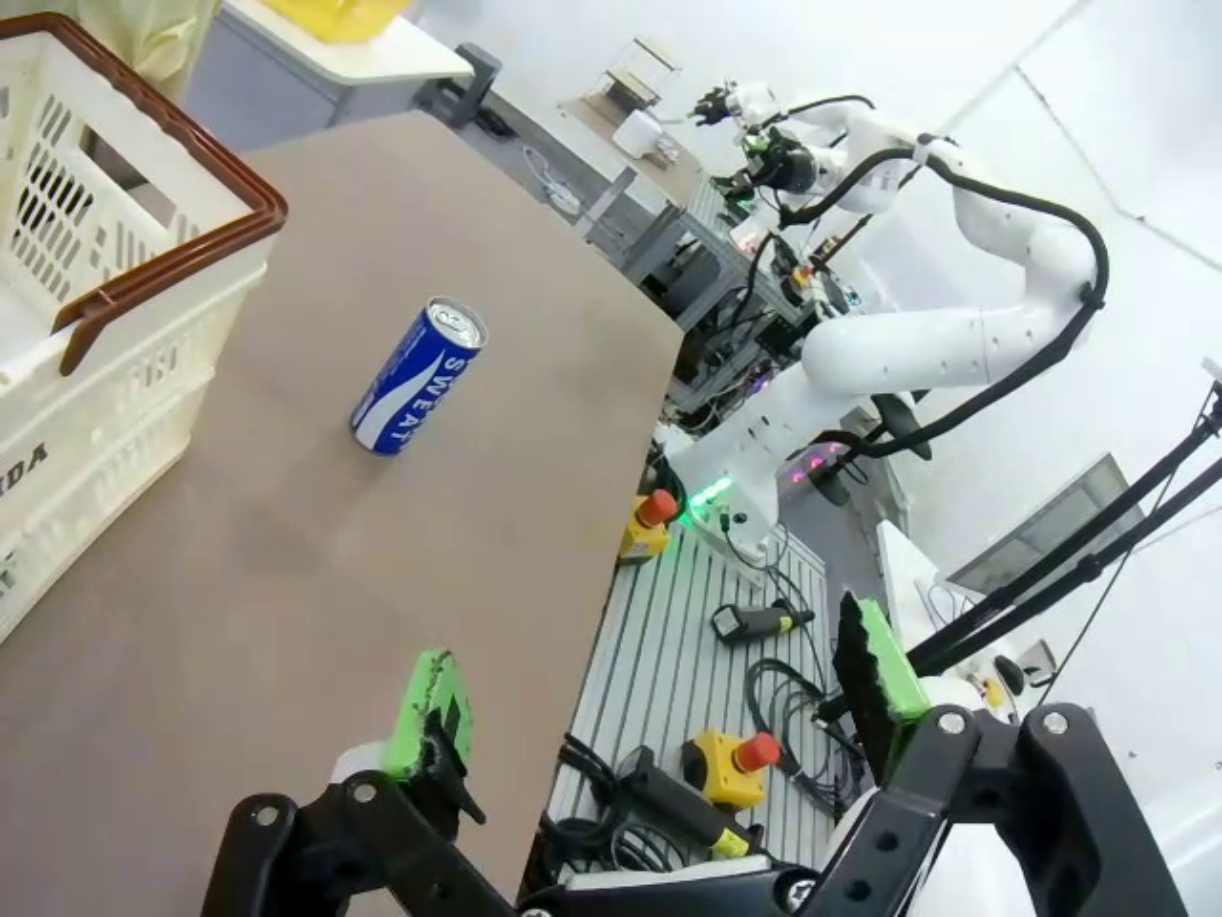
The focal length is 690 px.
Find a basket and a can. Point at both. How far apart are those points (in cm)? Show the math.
Basket: at (117, 289), depth ≈ 21.1 cm
Can: at (415, 377), depth ≈ 48.7 cm
Gap across the image ≈ 4.6 cm
Depth gap = 48.7 - 21.1 = 27.6 cm
Straight-line distance = √(gap across the image² + depth gap²) = √(4.6² + 27.6²) = 28.0 cm
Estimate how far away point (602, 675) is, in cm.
75.3
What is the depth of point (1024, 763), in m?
0.088
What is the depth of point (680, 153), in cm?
285.2
